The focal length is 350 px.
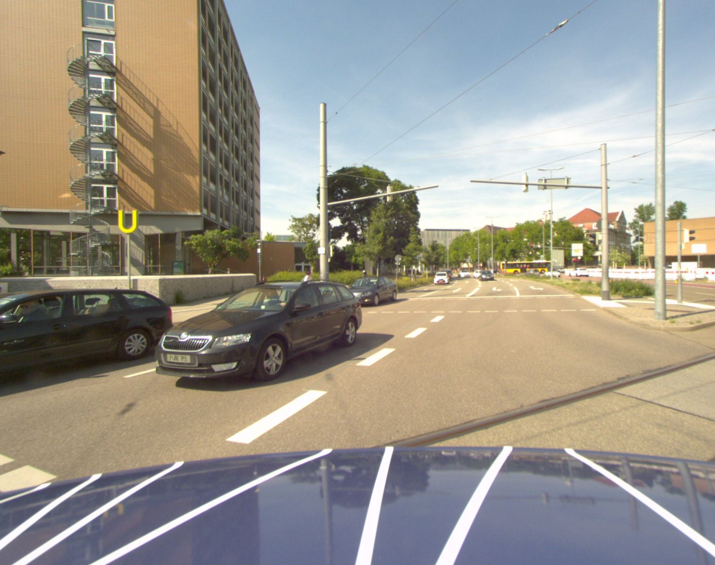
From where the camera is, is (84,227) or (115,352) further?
(84,227)

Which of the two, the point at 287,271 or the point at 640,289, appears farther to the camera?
the point at 287,271

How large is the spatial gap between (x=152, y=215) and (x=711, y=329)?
141 feet

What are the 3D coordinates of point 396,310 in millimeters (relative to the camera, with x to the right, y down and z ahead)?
(1833, 1238, 15539)

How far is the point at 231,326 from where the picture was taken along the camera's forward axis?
18.4 feet

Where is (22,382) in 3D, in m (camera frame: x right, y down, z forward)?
(-5.00, 1.50, 5.84)

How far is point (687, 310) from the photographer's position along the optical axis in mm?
13654

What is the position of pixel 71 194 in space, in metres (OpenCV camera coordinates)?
(-27.65, -8.67, 36.88)

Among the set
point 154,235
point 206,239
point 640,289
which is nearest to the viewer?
point 640,289

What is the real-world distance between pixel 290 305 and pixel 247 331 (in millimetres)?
1424

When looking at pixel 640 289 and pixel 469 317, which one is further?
pixel 640 289

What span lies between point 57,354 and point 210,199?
39460 mm

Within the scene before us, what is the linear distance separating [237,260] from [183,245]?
234 inches

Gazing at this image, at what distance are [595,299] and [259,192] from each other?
70.7 meters

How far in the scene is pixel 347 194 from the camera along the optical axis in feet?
199

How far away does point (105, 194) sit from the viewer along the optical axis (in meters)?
37.3

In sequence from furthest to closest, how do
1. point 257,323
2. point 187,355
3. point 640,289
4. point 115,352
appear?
point 640,289 > point 115,352 > point 257,323 > point 187,355

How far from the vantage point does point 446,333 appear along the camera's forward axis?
1035cm

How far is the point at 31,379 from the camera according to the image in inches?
233

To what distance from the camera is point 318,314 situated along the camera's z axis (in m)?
6.66

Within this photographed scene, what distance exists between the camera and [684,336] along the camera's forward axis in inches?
304

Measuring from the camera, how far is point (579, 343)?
8.15 meters

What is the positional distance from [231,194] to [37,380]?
4995 centimetres
